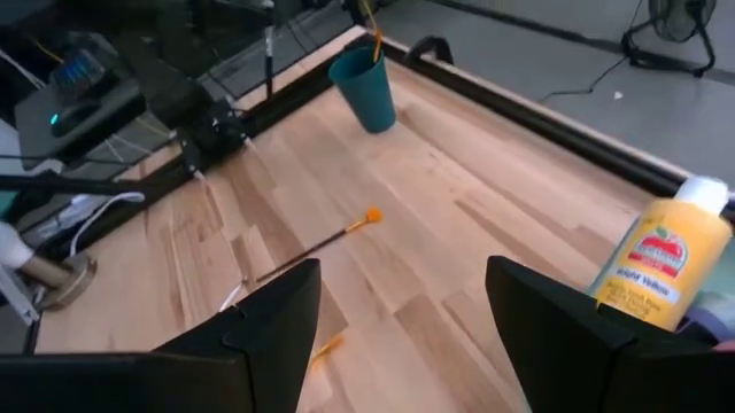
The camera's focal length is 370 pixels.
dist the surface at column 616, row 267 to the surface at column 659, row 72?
1856 mm
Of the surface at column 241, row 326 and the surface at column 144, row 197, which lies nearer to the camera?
the surface at column 241, row 326
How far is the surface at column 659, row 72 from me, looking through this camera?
1622 mm
